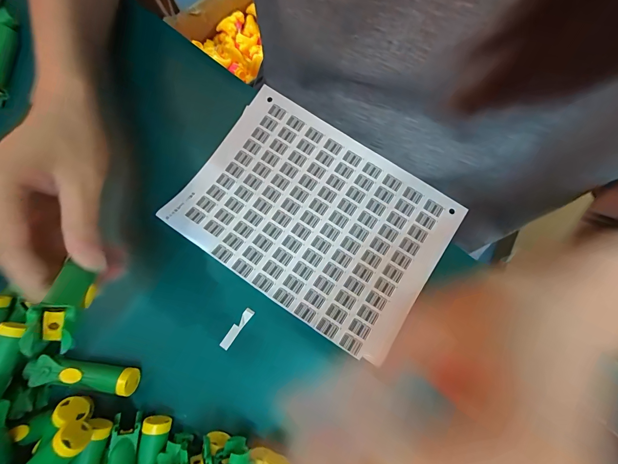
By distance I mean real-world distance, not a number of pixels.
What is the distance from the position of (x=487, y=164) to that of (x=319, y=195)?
15.3 centimetres

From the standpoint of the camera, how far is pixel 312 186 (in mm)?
267

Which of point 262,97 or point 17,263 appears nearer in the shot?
point 17,263

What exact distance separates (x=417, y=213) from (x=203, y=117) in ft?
0.781

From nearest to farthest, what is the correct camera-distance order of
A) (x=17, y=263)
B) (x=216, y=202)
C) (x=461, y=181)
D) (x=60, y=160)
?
(x=17, y=263) < (x=60, y=160) < (x=216, y=202) < (x=461, y=181)

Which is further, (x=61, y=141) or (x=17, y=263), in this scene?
(x=61, y=141)

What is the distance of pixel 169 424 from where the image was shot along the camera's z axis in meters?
0.229

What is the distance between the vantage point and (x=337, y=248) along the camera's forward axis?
0.831 feet

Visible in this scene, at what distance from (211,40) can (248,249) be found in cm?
85.2

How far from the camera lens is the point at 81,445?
0.195m

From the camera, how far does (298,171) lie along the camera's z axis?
27.0 cm

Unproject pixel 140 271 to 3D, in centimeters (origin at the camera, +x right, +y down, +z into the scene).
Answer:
(-15.3, 3.6, 28.1)

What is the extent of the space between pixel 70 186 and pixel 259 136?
0.481 feet

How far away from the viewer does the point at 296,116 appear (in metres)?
0.278

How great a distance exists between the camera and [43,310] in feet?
0.469

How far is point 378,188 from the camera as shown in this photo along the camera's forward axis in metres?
0.263

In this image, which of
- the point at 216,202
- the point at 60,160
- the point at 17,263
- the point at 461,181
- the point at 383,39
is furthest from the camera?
the point at 461,181

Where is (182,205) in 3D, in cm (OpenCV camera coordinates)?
(-10.6, -2.2, 26.0)

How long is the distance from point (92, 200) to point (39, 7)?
0.551 feet

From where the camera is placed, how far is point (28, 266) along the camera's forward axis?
0.168m

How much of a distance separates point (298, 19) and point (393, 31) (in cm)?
7.3

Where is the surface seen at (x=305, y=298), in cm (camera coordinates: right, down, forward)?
(-0.3, 5.1, 24.0)

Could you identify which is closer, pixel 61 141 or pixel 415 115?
pixel 61 141
